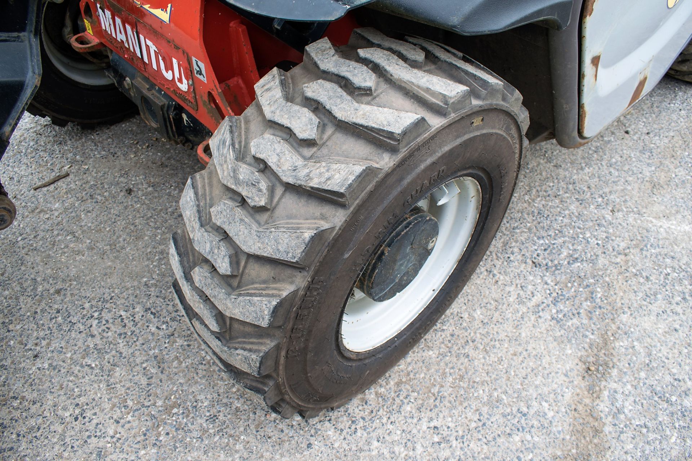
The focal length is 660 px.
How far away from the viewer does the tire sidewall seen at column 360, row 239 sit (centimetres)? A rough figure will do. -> 116 centimetres
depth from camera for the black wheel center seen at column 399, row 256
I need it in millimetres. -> 1364 millimetres
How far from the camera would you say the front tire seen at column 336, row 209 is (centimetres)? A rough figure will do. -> 111 centimetres
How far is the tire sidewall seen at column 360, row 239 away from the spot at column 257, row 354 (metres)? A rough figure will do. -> 0.27 metres
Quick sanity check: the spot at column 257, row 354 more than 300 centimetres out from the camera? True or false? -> False
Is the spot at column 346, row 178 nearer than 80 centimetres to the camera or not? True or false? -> False
